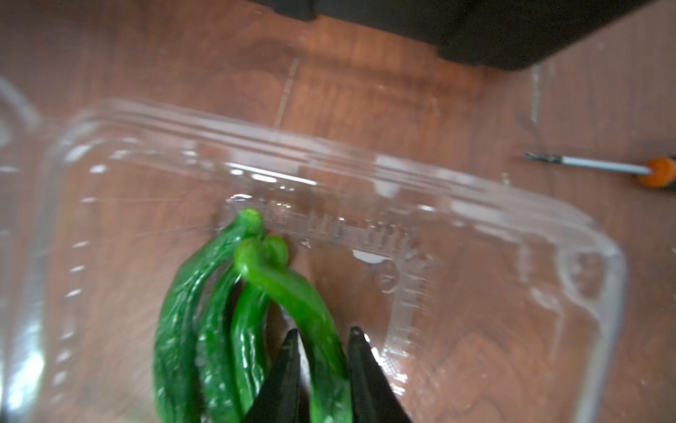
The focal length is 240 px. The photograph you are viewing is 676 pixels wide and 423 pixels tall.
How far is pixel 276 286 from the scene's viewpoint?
89 mm

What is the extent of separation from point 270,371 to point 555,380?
0.13 meters

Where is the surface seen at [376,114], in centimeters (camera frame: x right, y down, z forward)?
(2.0, -3.8, 10.1)

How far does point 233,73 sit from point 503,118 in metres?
0.12

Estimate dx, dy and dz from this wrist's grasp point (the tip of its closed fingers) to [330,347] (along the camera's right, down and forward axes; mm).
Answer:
(-1, -2, -6)

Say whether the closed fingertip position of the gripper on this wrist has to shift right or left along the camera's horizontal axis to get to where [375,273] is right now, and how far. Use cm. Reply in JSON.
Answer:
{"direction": "right", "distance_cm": 1.9}

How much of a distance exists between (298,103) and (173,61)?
0.185ft

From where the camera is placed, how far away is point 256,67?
0.10 meters

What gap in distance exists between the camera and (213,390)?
10.0 cm

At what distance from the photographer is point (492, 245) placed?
0.340ft

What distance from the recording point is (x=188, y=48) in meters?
0.10

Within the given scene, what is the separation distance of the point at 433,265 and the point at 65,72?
0.18m

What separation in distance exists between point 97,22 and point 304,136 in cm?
10.0

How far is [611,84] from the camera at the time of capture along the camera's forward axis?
0.10 meters

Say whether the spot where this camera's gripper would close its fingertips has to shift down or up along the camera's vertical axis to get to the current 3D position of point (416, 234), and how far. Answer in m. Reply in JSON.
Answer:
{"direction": "up", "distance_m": 0.040}

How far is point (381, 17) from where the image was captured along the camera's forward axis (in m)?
0.09

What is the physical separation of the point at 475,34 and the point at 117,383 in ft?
0.66

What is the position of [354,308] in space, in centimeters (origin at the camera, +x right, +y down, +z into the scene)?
(1.1, 4.1, 10.6)

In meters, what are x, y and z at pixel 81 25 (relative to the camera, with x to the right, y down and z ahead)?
(-0.107, -0.074, 0.101)

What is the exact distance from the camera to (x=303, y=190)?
10.4cm

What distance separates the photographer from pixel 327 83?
10.1 cm

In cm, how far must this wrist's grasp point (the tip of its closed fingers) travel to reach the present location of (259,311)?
3.3
